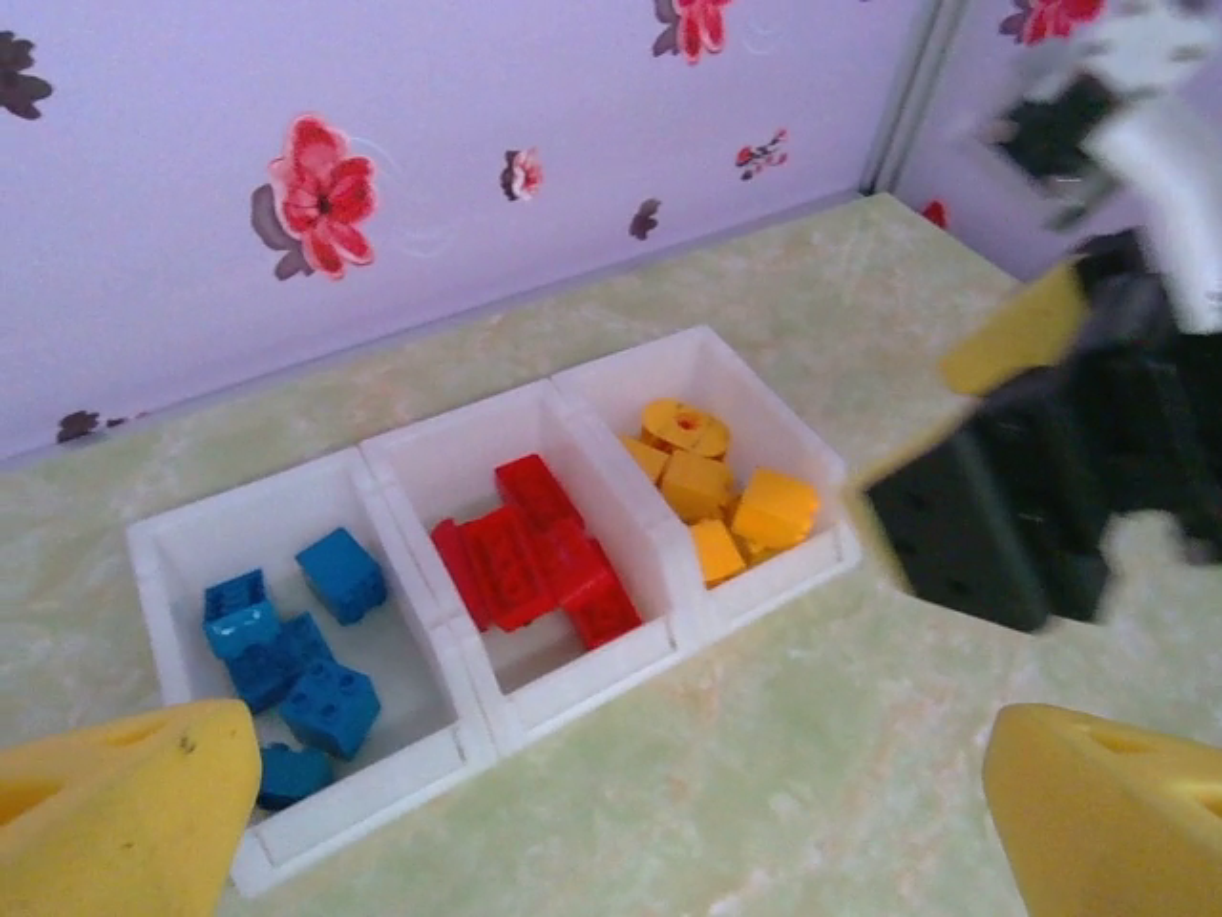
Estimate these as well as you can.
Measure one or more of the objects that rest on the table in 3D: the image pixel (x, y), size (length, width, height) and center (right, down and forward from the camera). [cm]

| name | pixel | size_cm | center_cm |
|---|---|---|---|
| white plastic bin | [531, 681] | [17.7, 12.3, 7.9] | [-4.5, 5.8, 42.6] |

